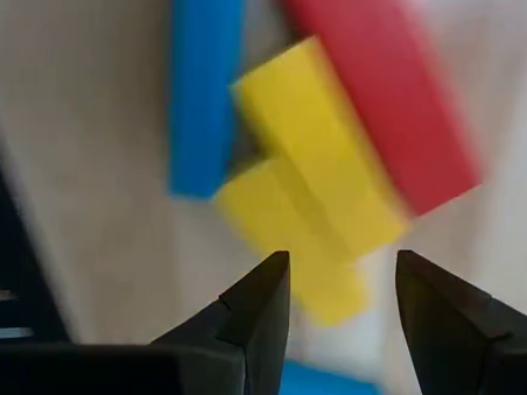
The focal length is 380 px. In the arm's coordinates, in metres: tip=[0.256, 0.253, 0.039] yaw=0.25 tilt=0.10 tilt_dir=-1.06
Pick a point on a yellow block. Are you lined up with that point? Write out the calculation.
Yellow block: at (311, 143)
Going straight down, the gripper lands at: (334, 232)
Offset right in the picture ≈ -0.008 m
Offset up in the picture ≈ 0.031 m
Picture right, in the arm's axes = (cos(yaw), sin(yaw)) = (cos(0.25), sin(0.25)) = (0.969, 0.247)
Picture up, in the arm's axes = (-sin(yaw), cos(yaw)) = (-0.247, 0.969)
Move = offset right × picture right + offset up × picture up = -0.008 × (0.969, 0.247) + 0.031 × (-0.247, 0.969) = (-0.015, 0.028) m
Target = tip + move = (0.256, 0.253) + (-0.015, 0.028) = (0.241, 0.281) m
Length of the move = √((-0.015)² + 0.028²) = 0.032 m
Lined up (within 0.02 m)? 0.032 ≥ 0.02, so no
